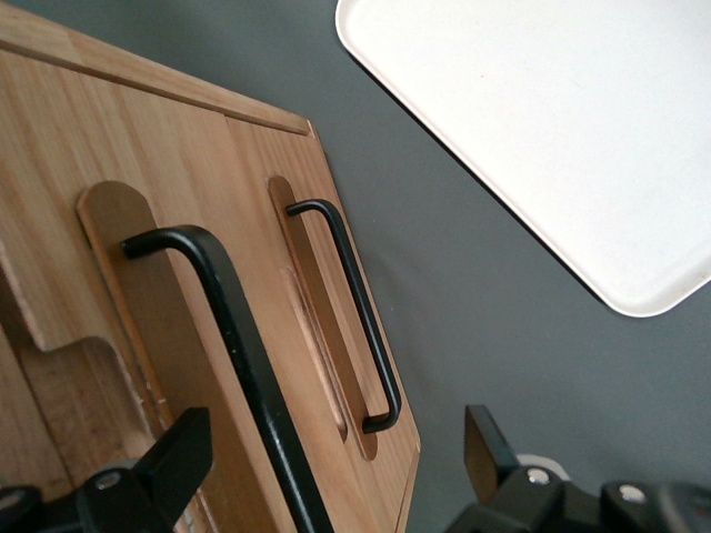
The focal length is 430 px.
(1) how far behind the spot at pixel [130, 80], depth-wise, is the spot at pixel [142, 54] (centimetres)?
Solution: 25.9
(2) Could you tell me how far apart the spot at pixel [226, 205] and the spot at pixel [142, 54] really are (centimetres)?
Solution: 32.3
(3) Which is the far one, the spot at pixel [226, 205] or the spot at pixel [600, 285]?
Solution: spot at pixel [600, 285]
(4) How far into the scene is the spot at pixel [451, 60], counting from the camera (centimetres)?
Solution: 35.7
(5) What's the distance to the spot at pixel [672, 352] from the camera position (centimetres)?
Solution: 36.3
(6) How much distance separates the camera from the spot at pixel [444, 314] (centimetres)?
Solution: 40.8
